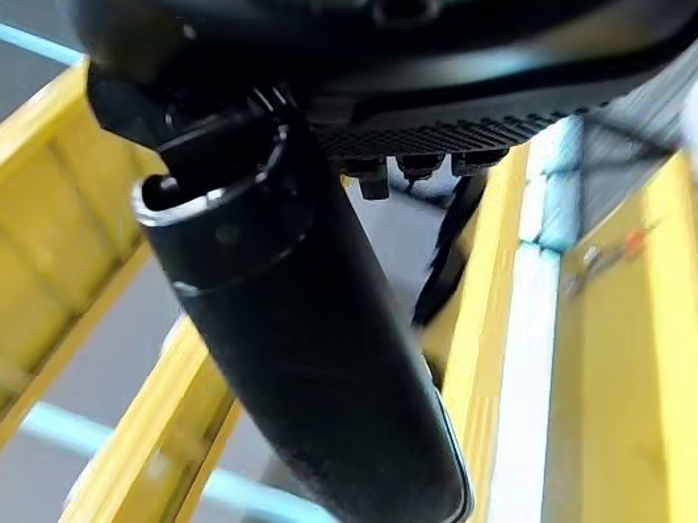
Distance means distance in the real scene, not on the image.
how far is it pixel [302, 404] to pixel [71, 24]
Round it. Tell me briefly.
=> The distance of pixel [302, 404] from pixel [71, 24] is about 6 cm.
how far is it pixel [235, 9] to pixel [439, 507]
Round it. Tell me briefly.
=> The distance of pixel [235, 9] from pixel [439, 507] is about 10 cm.
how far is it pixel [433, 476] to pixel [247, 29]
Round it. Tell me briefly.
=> The distance of pixel [433, 476] from pixel [247, 29] is about 9 cm.
